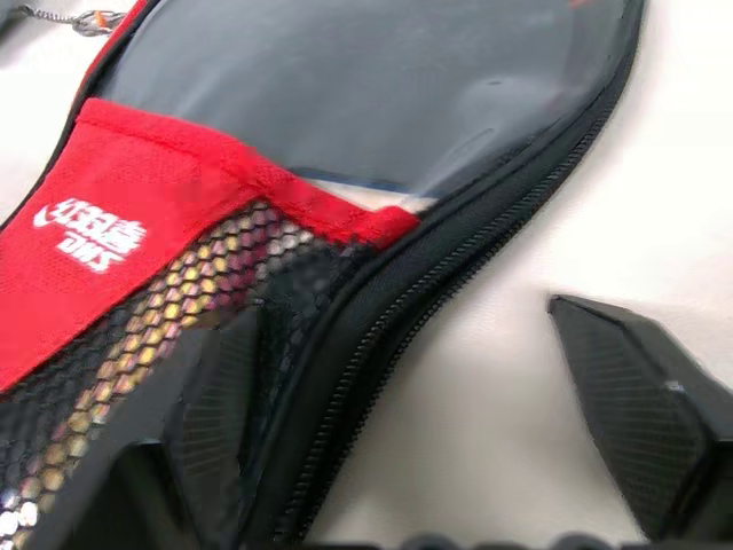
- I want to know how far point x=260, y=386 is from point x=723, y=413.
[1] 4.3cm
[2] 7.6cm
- [2] 7.6cm
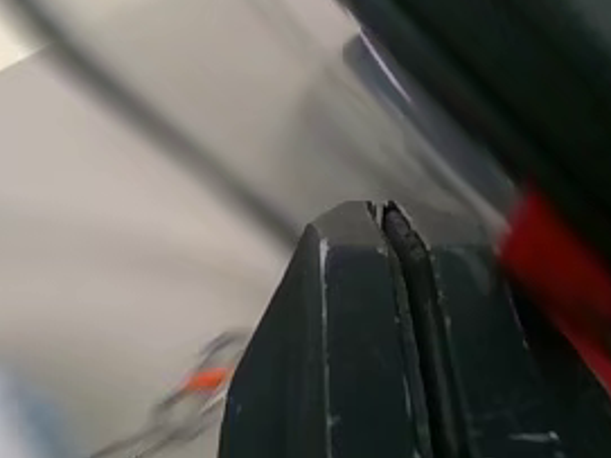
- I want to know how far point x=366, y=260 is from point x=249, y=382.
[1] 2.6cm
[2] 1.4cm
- [2] 1.4cm
